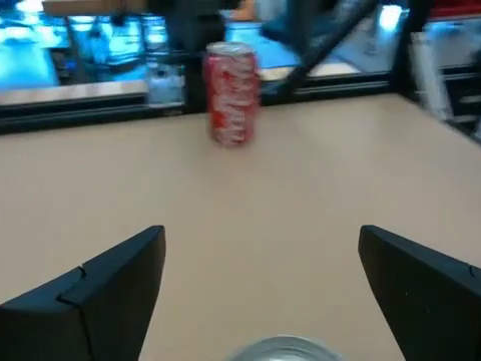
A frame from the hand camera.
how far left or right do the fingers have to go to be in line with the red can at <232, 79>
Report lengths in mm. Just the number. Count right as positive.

-11

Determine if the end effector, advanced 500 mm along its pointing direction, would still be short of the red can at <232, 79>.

No.

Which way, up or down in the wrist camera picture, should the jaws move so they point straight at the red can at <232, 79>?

up

